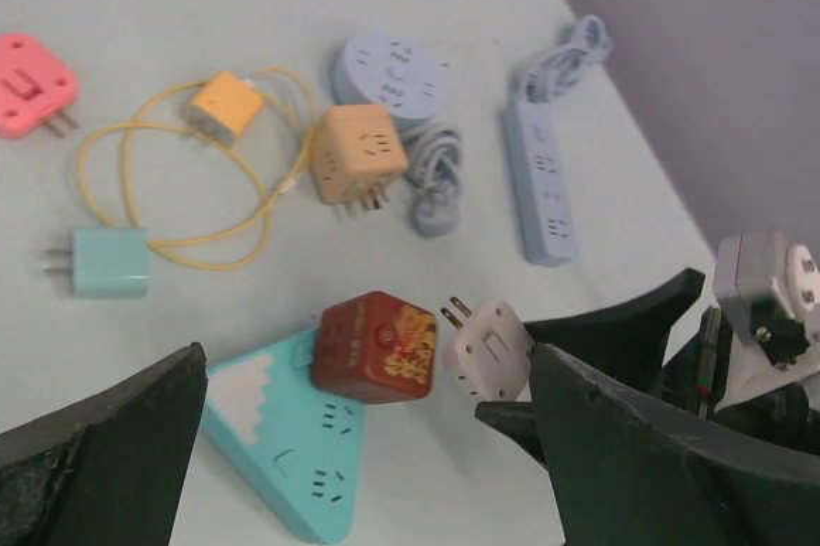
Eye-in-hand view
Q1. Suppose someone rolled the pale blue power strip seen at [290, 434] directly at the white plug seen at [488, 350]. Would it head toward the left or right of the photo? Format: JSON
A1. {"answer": "right"}

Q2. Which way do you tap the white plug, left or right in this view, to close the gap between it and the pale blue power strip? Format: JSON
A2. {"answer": "left"}

